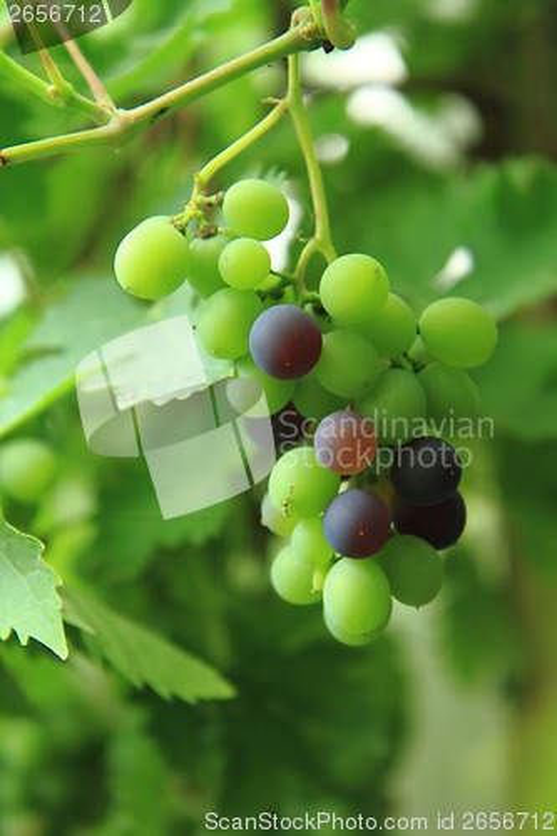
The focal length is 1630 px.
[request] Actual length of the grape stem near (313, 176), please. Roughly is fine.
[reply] 50 mm
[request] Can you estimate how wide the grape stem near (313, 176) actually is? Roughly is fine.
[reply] 3 mm
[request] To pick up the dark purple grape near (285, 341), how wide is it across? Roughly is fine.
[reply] 14 mm
